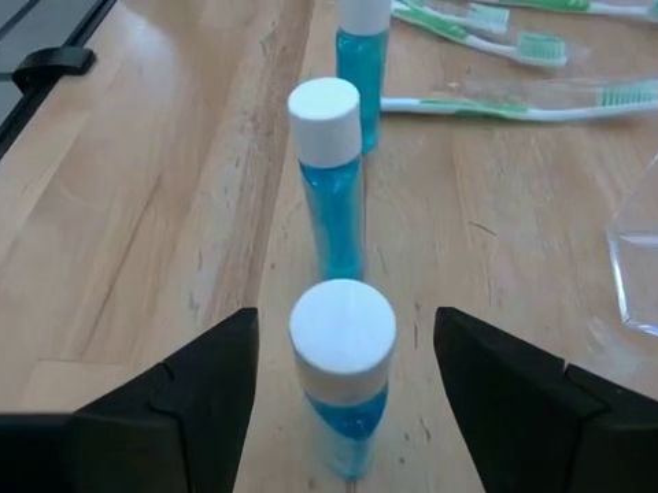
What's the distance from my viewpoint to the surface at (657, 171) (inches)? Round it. It's about 9 in away.
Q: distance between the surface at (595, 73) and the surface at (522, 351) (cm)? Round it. Estimated: 27 cm.
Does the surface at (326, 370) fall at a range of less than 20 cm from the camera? Yes.
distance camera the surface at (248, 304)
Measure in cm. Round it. Its depth is about 20 cm.
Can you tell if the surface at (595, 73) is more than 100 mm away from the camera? Yes.
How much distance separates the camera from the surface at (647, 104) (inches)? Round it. The depth is 10 in.
